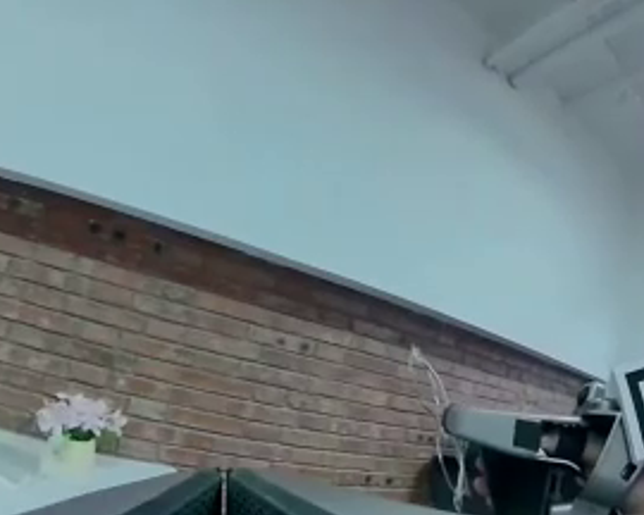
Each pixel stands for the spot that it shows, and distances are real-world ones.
The straight-line distance between the spot at pixel [449, 199] and the spot at pixel [514, 96] is 0.94 meters.
Relative to the camera, the spot at pixel [437, 315] sits at a depth of 1.32 meters.
The z-distance from the camera to the spot at pixel [208, 244] is 1.02 meters.
Comparing the spot at pixel [449, 199] and the spot at pixel [127, 509], the smaller distance from the camera belongs to the spot at pixel [127, 509].
As for the spot at pixel [514, 96] and the spot at pixel [232, 277], the farther away is the spot at pixel [514, 96].
The spot at pixel [392, 134] is at a depth of 1.29 meters.
